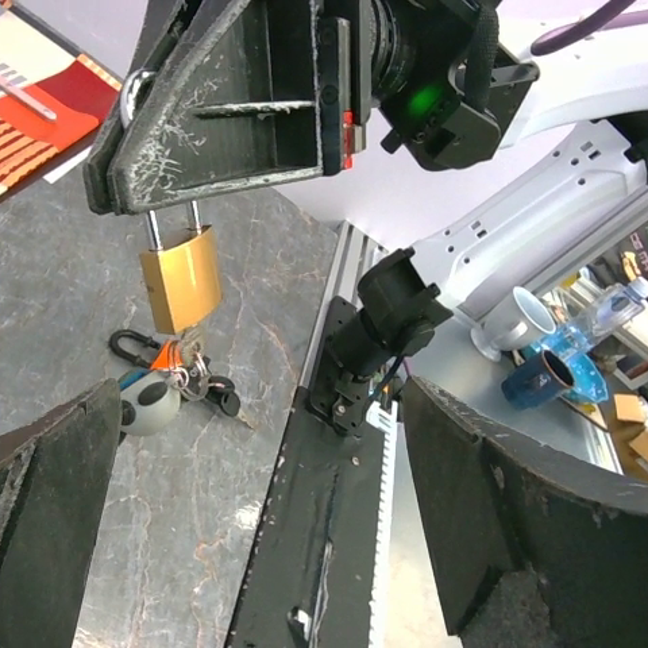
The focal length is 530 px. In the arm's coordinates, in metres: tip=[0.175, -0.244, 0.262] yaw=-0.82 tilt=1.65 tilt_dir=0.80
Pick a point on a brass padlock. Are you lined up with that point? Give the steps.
Brass padlock: at (182, 277)
Going straight down, the gripper lands at: (48, 624)
Gap right in the picture ~ -0.029 m, after correcting for the viewing angle (in raw pixels, the point is right of the landing spot)
Gap up in the picture ~ 0.029 m
Picture right, in the arm's axes = (cos(yaw), sin(yaw)) = (cos(-0.82), sin(-0.82)) = (0.682, -0.731)
Picture up, in the arm's axes = (-sin(yaw), cos(yaw)) = (0.731, 0.682)
Move = gap right * picture right + gap up * picture up = -0.029 * (0.682, -0.731) + 0.029 * (0.731, 0.682) = (0.001, 0.041) m
Target = tip + move = (0.175, -0.244) + (0.001, 0.041) = (0.176, -0.203) m
Distance to move = sqrt(0.001**2 + 0.041**2) = 0.041 m
Lined up (within 0.02 m)? 0.041 >= 0.02, so no
